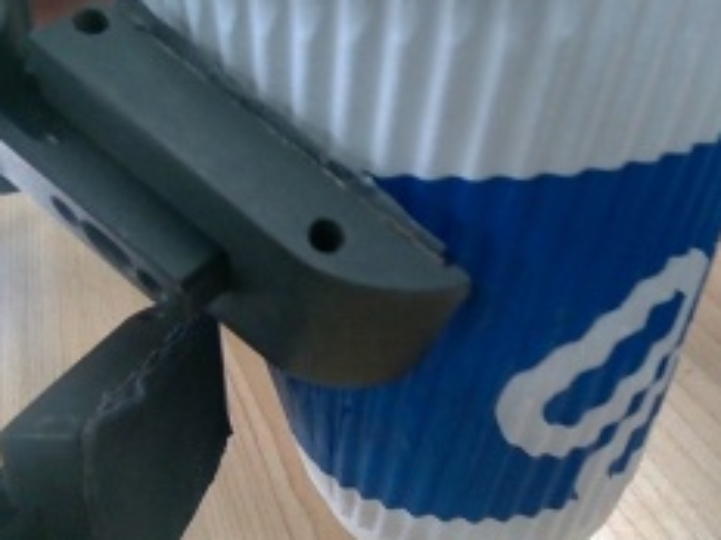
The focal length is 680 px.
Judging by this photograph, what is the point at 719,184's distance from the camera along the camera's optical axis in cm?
6.4

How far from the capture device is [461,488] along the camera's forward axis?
0.08 metres

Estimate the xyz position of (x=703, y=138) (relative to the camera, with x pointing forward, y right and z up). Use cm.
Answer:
(5.9, 3.1, 1.2)

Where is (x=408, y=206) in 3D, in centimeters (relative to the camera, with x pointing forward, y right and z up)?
(5.3, 0.4, 0.5)

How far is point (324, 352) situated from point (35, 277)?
25.5 cm

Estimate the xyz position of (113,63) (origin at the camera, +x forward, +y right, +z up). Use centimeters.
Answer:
(5.0, -1.7, 1.5)

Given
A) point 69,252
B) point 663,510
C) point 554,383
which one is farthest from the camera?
point 69,252

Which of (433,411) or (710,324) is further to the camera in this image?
(710,324)

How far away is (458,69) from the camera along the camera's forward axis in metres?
0.05

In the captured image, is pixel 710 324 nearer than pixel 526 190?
No

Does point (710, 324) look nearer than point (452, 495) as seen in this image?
No

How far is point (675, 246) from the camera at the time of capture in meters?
0.07

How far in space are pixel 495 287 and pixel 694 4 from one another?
0.03 m

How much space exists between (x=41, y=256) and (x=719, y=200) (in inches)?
10.80

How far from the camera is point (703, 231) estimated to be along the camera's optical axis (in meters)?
0.07

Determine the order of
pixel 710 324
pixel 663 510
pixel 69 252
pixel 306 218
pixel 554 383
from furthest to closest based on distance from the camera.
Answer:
pixel 69 252
pixel 710 324
pixel 663 510
pixel 554 383
pixel 306 218

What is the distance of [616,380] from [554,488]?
0.02m

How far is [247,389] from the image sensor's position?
21.5cm

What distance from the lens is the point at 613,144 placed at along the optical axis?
56 mm

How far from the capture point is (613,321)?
67 mm

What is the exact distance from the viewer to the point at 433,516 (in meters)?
0.08

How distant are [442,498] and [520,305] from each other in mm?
31
